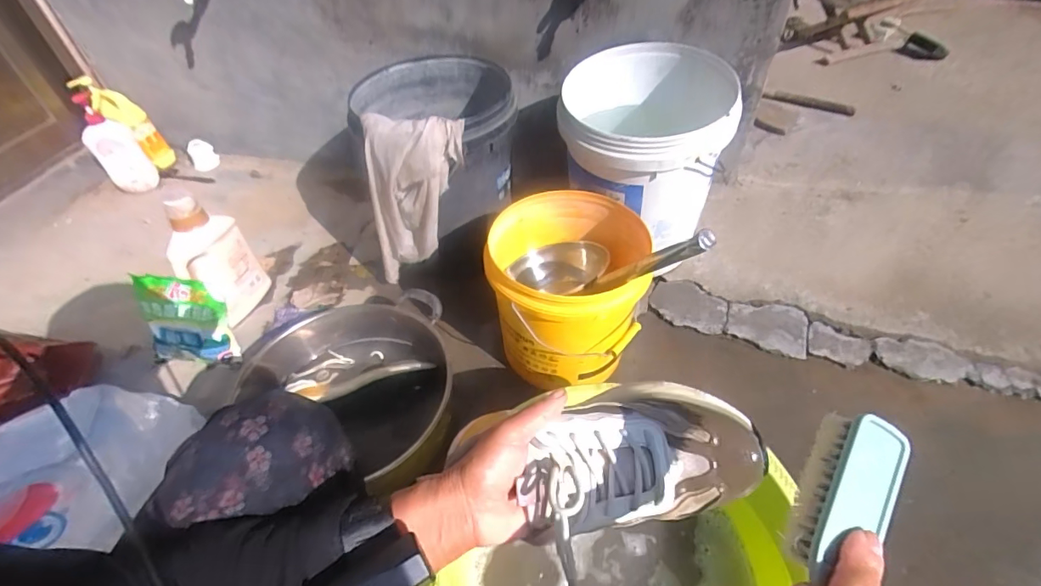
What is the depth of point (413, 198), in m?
0.880
